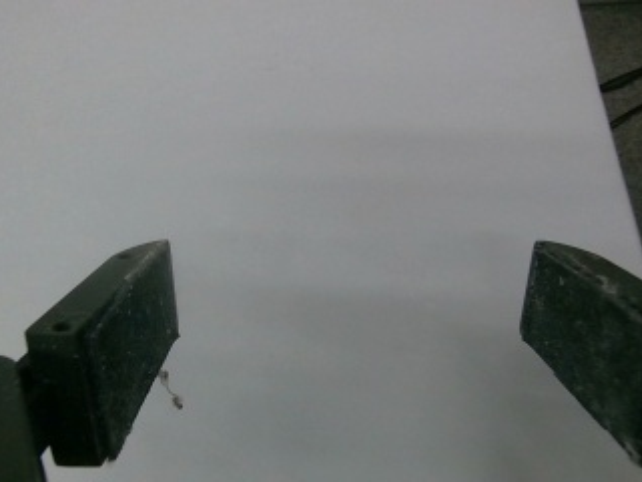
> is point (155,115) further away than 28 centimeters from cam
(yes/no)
No.
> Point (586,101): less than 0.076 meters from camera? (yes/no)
No.
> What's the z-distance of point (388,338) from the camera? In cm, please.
About 12.6 centimeters.
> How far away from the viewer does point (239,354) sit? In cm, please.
About 13.0 centimeters.
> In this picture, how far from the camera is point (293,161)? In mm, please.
About 158 millimeters.
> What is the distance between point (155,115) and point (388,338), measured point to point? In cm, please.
About 12.9 centimeters.
